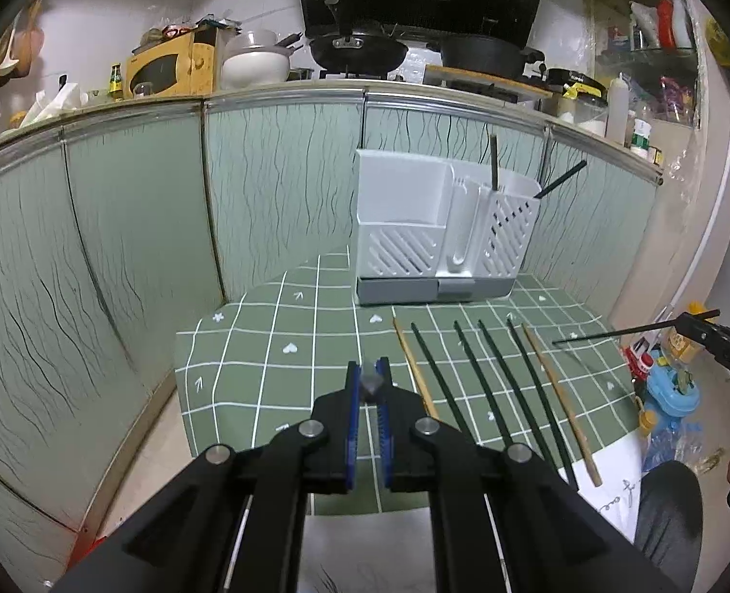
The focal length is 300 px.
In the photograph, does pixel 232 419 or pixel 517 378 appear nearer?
pixel 232 419

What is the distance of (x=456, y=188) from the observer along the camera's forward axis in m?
0.32

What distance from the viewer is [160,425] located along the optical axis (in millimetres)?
618

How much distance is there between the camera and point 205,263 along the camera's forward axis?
82.4 cm

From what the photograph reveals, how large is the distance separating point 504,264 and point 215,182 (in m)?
0.77

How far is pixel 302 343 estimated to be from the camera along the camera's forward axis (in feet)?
1.03

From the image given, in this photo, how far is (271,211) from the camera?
0.76 meters

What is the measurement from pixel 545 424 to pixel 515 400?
0.139 ft

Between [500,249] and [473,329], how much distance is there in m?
0.11

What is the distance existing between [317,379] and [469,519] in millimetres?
245

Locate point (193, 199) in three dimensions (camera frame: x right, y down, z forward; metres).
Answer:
(-0.480, -0.273, 0.703)

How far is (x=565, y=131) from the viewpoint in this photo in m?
0.51

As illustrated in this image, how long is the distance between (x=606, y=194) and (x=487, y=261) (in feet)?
1.88

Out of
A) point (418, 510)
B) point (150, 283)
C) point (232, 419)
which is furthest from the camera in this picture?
point (150, 283)

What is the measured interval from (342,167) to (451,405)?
60.8 cm

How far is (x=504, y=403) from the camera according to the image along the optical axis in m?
0.26

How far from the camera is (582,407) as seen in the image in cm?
25.0

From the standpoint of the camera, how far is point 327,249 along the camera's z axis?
808mm

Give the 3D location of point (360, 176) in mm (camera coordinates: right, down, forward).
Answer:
(-5, -134, 315)

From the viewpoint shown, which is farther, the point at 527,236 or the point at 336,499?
the point at 527,236

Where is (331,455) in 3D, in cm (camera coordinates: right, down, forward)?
(-0.9, 4.1, 6.9)

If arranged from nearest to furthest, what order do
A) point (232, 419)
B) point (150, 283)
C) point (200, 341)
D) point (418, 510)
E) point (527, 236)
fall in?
1. point (418, 510)
2. point (232, 419)
3. point (200, 341)
4. point (527, 236)
5. point (150, 283)

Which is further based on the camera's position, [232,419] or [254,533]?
[232,419]
